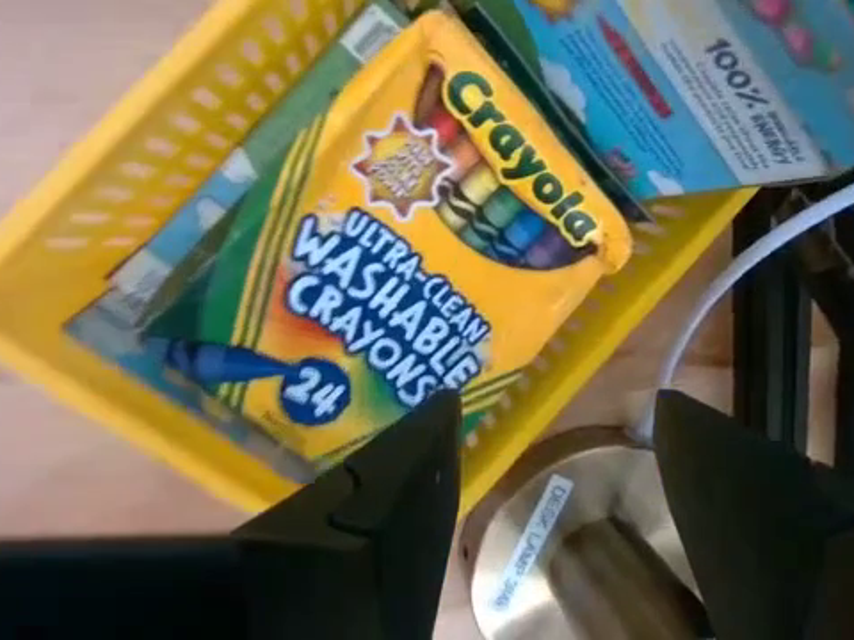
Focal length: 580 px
The green-and-yellow crayon box near [429, 233]: left or right of the hand? Reply in plain English. Should be left.
What is the separation between the fingertips and the yellow basket near [29, 276], in cm? Reply in plain English. 10.9 centimetres.
Distance the end effector must still advance to draw even with the green-and-yellow crayon box near [429, 233], in cm? Reply in plain English. Approx. 4.3 centimetres.
